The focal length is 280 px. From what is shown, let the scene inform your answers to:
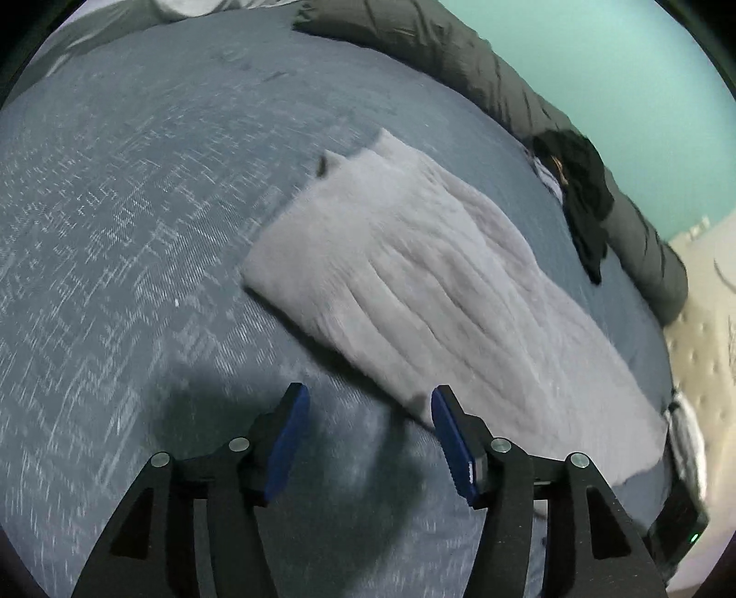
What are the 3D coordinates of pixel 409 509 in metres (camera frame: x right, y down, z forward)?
(0.023, 0.108, 0.128)

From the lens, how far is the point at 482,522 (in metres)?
0.136

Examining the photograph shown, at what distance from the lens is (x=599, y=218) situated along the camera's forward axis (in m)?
0.620

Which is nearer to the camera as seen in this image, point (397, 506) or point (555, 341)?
point (397, 506)

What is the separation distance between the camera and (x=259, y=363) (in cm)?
12.1

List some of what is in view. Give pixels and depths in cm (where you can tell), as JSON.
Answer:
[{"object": "grey ribbed garment", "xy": [437, 295], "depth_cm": 14.3}, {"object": "blue bedspread", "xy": [115, 276]}, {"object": "dark grey rolled duvet", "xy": [460, 55]}]

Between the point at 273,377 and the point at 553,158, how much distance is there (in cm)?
79.1

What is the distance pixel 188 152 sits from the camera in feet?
0.469

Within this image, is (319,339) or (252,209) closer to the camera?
(319,339)

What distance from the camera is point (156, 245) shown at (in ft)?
0.374

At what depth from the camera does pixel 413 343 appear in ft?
0.446

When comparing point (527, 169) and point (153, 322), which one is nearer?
point (153, 322)

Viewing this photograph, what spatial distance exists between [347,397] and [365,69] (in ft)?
1.748

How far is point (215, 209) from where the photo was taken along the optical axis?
138 millimetres

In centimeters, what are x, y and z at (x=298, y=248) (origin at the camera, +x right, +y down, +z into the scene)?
(-3.2, -3.0, 12.8)

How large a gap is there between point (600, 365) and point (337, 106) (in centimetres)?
44.1

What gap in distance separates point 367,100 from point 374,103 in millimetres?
11

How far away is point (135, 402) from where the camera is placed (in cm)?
8.6
